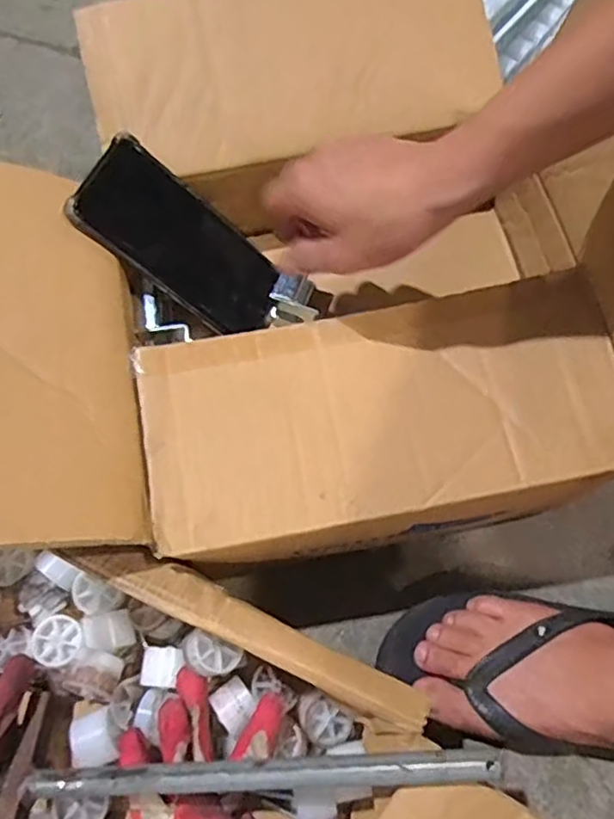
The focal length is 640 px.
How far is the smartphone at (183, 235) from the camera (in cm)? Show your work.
Edge pixels: (89, 173), (270, 309)
True size across the line of sight ≈ 17.0 cm
Apparent size = sqrt((270 - 89)^2 + (309 - 173)^2) = 226 px
Depth = focal length * true size / apparent size = 640 * 17.0 / 226 = 48.1 cm
